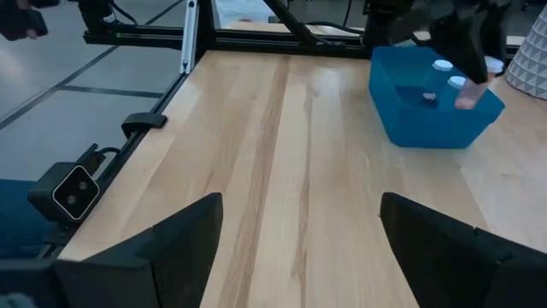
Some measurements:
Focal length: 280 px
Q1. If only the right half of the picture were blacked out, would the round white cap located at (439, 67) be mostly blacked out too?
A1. yes

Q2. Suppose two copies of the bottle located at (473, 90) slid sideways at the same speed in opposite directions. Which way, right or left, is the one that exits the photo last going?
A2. left

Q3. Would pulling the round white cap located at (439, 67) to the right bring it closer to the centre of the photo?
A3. no

